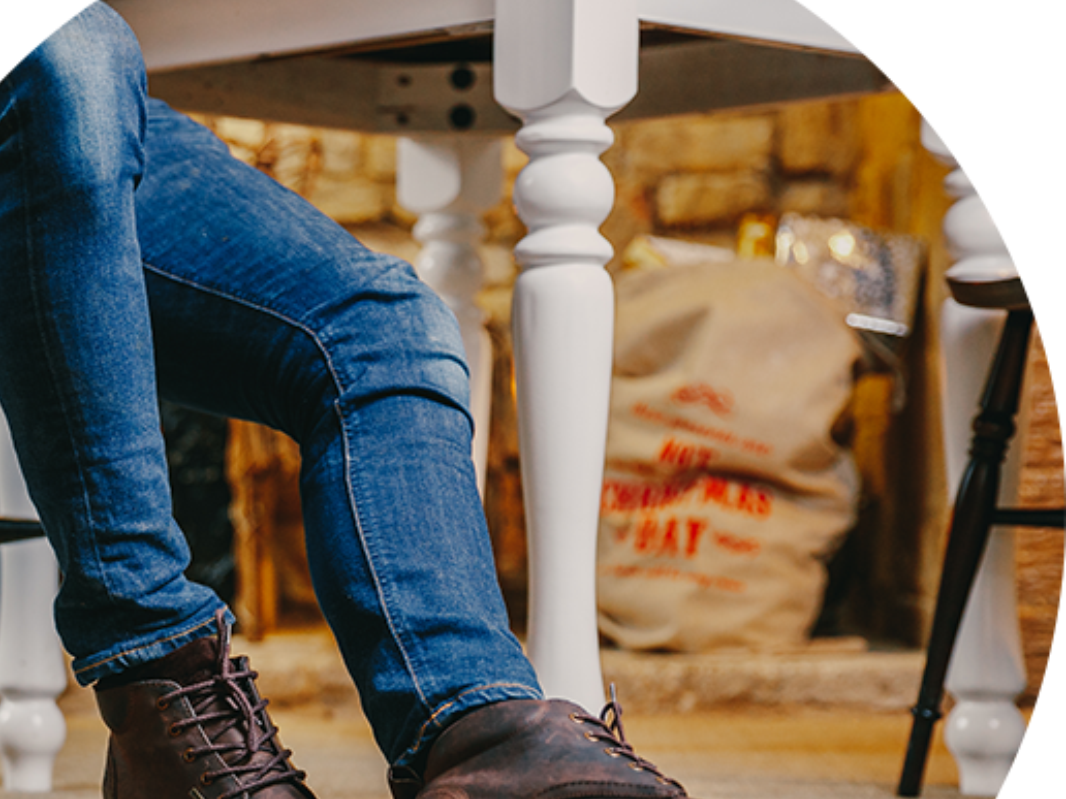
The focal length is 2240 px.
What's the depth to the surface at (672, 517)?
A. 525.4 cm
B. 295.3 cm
B

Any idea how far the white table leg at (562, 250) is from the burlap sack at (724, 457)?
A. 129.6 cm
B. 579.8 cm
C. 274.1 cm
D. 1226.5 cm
A

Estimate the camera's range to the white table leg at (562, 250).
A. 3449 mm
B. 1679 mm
B

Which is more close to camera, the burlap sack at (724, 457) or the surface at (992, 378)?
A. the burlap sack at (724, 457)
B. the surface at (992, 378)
B

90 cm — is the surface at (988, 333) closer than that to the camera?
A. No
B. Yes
A

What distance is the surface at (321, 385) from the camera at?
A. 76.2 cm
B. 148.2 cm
B

